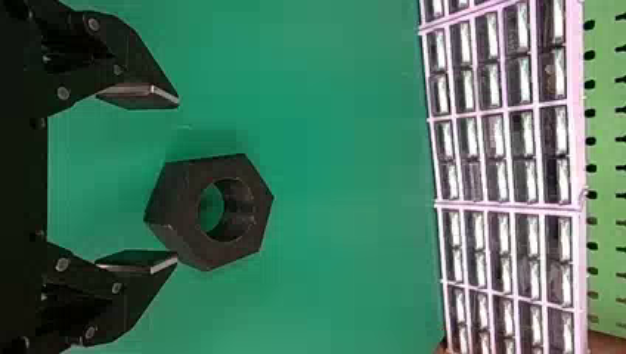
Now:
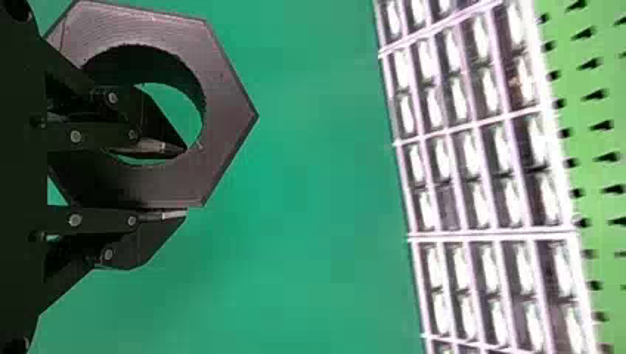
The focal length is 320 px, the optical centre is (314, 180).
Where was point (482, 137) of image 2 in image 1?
[510, 122]
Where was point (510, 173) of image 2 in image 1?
[532, 156]
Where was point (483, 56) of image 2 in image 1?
[522, 45]
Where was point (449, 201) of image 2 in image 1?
[474, 175]
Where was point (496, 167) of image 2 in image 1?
[521, 150]
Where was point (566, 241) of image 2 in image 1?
[572, 218]
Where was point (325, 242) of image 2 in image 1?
[371, 218]
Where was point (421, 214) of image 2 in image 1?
[448, 184]
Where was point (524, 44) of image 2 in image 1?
[563, 39]
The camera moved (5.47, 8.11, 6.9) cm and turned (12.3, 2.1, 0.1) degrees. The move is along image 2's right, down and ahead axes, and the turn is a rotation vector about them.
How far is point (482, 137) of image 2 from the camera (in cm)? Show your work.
In image 1: (510, 122)
Lens distortion: small
Corrected for the turn = (510, 122) rotated by (-12.3, -2.1, -0.1) degrees = (491, 191)
Shift in y = 191 - 137 = 54 px
Pixels from centre = 191 - 180 = 11 px
Depth = (focal length * move down - pixels from centre * move ahead) / shift = (320 * 8.11 - 11 * 6.9) / 54 = (2595.2 - 75.9) / 54 = 2519.3 / 54 = 46.7 cm
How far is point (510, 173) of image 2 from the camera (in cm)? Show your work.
In image 1: (532, 156)
Lens distortion: small
Corrected for the turn = (532, 156) rotated by (-12.3, -2.1, -0.1) degrees = (517, 224)
Shift in y = 224 - 173 = 51 px
Pixels from centre = 224 - 180 = 44 px
Depth = (focal length * move down - pixels from centre * move ahead) / shift = (320 * 8.11 - 44 * 6.9) / 51 = (2595.2 - 303.6) / 51 = 2291.6 / 51 = 44.9 cm
